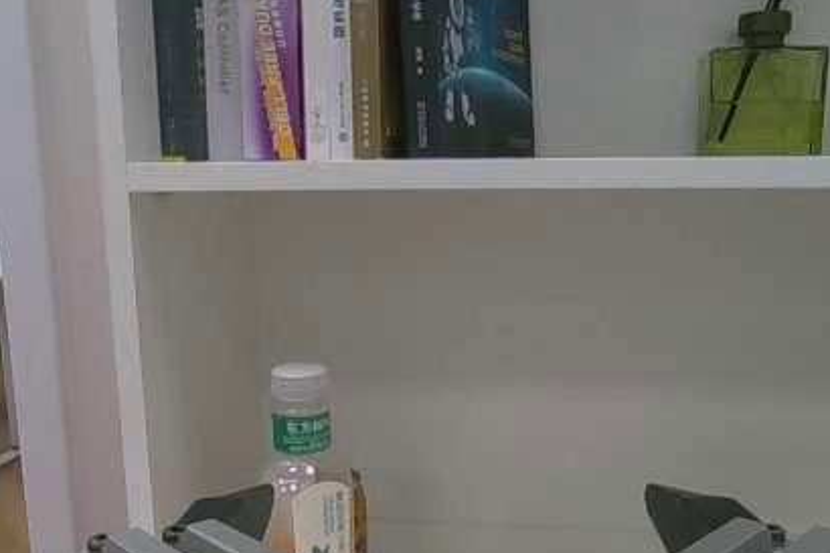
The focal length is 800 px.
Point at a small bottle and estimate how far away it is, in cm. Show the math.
Pixel: (766, 84)
Edge pixels: (707, 80), (824, 88)
Apparent size = √((824 - 707)² + (88 - 80)²) = 117 px
Physical size ≈ 9.1 cm
Distance from the camera = focal length × physical size / apparent size = 800 × 9.1 / 117 = 62.2 cm
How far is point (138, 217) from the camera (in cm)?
52.0
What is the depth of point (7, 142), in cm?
76.3
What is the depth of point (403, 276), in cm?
74.1
